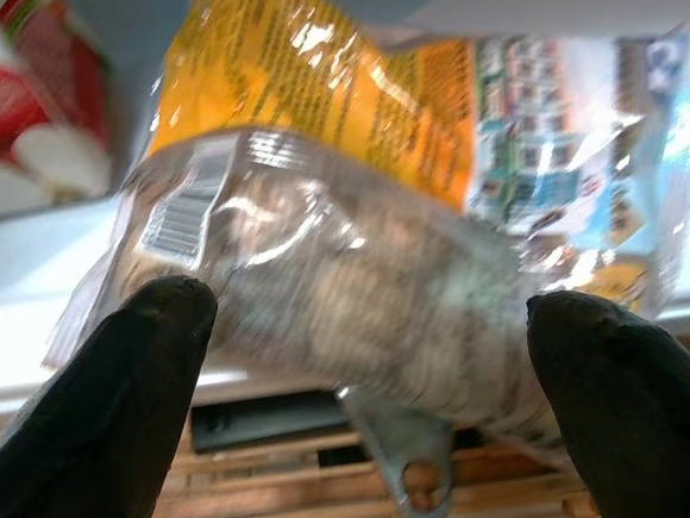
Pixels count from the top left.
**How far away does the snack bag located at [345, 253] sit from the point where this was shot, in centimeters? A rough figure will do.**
12

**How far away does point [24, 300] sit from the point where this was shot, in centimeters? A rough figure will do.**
15

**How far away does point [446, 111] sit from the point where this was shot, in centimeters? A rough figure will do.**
15

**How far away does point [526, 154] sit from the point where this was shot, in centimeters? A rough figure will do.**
14

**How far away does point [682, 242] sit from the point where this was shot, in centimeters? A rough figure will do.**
14

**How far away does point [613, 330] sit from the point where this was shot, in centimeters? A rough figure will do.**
8

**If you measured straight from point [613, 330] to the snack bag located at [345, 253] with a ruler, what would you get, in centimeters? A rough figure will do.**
6

